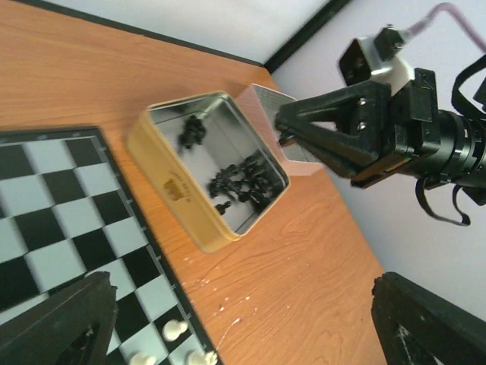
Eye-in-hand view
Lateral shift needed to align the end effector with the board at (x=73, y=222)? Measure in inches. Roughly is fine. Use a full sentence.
Lining my fingers up with the board takes a sideways move of 6 inches to the left.
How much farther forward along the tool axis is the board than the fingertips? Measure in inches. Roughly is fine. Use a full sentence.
In the pointing direction, the distance still to close between the jaws and the board is 6 inches.
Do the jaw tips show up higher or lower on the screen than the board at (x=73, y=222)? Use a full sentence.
In the picture, the jaw tips appear lower than the board at (x=73, y=222).
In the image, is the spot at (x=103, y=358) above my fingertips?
No.
